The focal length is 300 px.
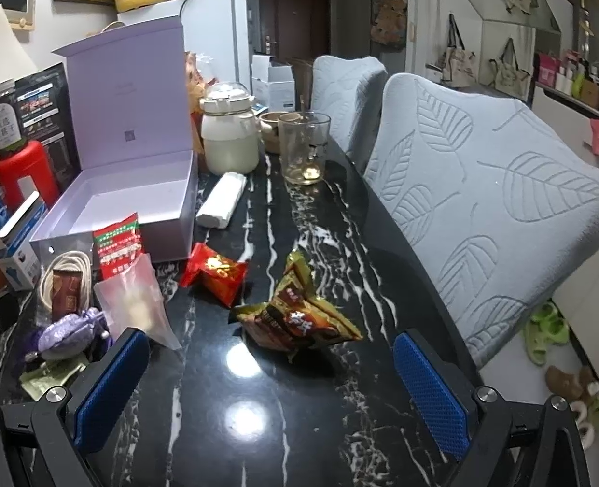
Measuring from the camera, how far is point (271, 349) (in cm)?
25.1

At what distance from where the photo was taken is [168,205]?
43.1 cm

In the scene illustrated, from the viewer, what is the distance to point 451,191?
380 millimetres

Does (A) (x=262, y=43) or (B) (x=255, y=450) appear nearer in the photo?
(B) (x=255, y=450)

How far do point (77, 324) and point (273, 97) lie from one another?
2.778 ft

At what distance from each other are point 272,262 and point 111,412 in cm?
27.8

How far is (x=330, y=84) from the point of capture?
82.8 cm

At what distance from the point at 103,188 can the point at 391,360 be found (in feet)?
1.761

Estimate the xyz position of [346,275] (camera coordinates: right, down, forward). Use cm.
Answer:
(5.3, 3.5, 33.0)

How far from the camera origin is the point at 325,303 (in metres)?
0.228

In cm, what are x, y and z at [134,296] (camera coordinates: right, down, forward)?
(-14.7, 4.8, 23.5)

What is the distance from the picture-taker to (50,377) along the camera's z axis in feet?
0.595

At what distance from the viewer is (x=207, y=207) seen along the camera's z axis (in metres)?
0.390

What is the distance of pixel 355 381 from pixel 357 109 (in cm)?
55.9

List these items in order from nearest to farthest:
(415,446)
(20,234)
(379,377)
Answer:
1. (415,446)
2. (379,377)
3. (20,234)

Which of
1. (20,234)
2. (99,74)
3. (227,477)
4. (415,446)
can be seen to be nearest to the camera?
(227,477)

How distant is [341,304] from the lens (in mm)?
296

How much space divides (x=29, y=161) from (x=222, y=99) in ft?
1.055

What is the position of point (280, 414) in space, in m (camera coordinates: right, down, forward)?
(-0.012, 0.132, 0.204)

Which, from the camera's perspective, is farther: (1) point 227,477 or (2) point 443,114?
(2) point 443,114

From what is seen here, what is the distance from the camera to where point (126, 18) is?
74.6 centimetres

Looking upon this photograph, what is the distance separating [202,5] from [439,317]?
1190mm
